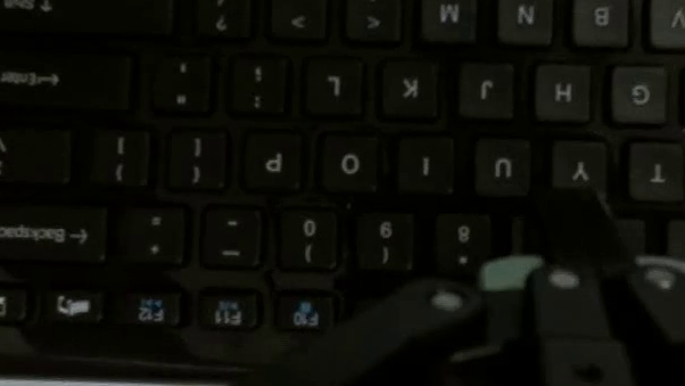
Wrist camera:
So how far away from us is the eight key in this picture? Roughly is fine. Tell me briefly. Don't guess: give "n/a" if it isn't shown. The distance between the lens and the eight key is 20 cm.
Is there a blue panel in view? no
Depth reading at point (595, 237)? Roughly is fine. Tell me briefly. Point (595, 237) appears at a camera distance of 14 cm.
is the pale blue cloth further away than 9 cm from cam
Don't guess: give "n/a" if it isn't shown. n/a
